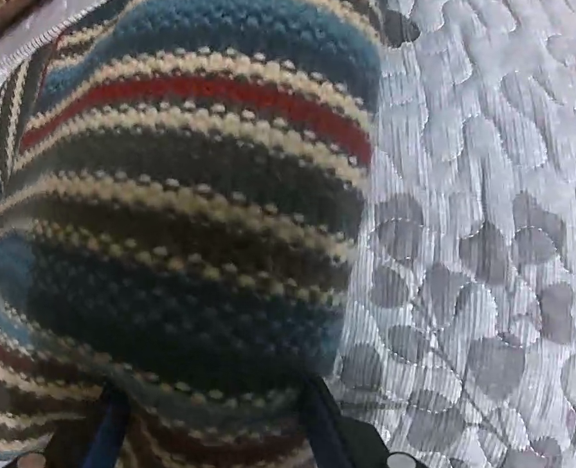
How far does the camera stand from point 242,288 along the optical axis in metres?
0.10

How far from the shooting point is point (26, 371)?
104mm

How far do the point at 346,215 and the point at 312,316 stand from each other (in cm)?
3.1

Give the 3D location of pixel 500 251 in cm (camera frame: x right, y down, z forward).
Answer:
(8.0, 0.4, 13.2)

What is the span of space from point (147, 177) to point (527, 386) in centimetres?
14.3

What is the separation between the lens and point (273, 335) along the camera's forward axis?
100 mm

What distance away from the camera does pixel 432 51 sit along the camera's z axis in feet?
0.52

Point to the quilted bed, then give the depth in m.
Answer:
[536, 192], 0.129 m

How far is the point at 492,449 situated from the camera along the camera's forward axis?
11.7cm

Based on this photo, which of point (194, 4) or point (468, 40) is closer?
point (194, 4)

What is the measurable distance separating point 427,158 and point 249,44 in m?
0.08

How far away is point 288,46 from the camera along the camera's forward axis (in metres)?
0.11

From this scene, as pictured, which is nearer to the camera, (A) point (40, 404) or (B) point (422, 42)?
(A) point (40, 404)

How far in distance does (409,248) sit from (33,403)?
151 mm

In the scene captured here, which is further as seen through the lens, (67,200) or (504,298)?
(504,298)

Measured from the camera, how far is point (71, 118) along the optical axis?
0.383 feet

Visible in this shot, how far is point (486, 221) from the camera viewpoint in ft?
0.45

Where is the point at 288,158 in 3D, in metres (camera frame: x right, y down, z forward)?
(0.001, -0.020, 0.103)
